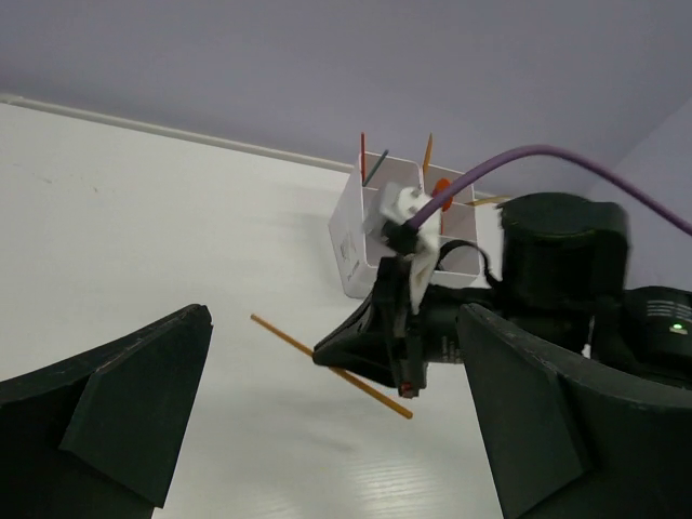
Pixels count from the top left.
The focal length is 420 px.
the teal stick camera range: 22.7 inches
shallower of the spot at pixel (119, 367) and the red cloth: Not visible
